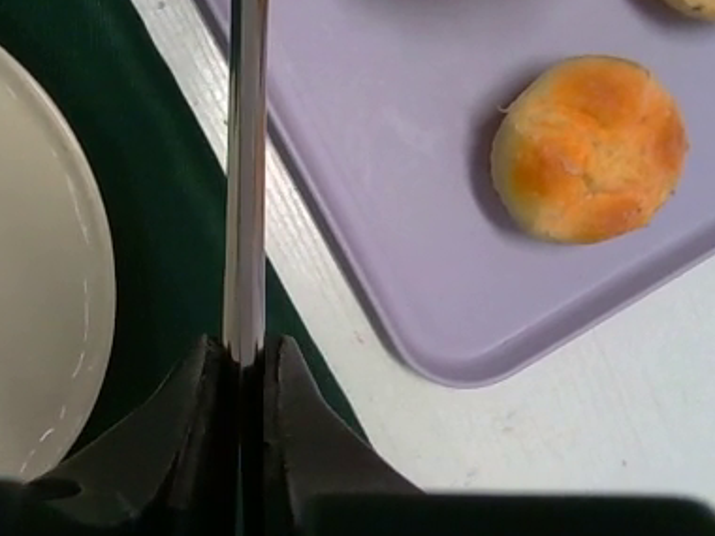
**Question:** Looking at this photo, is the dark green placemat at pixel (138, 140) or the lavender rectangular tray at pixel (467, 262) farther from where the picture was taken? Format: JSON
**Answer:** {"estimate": "lavender rectangular tray"}

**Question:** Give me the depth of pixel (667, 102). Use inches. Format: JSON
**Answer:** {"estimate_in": 10.4}

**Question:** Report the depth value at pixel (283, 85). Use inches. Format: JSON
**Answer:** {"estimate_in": 10.3}

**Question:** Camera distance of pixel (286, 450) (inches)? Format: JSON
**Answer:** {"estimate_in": 3.5}

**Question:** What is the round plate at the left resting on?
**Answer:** It is resting on a dark green cloth.

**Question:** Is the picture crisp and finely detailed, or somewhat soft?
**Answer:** The picture is somewhat soft, with little fine detail.

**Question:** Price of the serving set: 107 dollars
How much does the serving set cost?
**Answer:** The serving set costs 107 dollars.

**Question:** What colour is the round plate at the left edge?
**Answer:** The plate is off-white.

